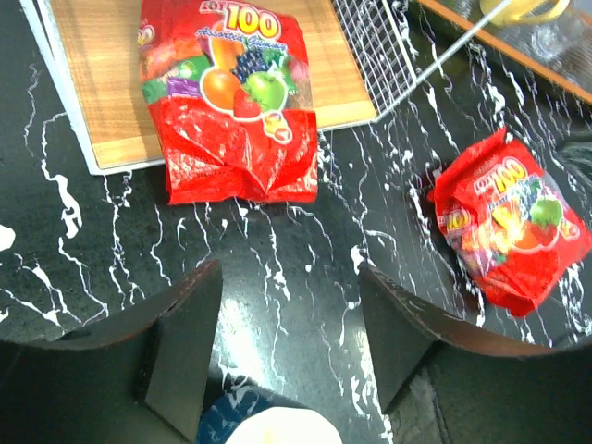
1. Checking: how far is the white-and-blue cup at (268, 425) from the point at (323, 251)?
18.8 cm
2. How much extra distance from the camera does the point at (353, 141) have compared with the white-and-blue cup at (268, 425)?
20.7 cm
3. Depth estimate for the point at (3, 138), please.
28.0 cm
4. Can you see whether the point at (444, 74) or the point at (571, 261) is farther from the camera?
the point at (444, 74)
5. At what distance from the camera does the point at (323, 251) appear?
36.0 cm
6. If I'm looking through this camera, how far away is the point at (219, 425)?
22.2 cm
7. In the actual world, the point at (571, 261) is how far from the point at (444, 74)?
28.1 cm
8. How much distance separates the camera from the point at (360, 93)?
40.6 cm
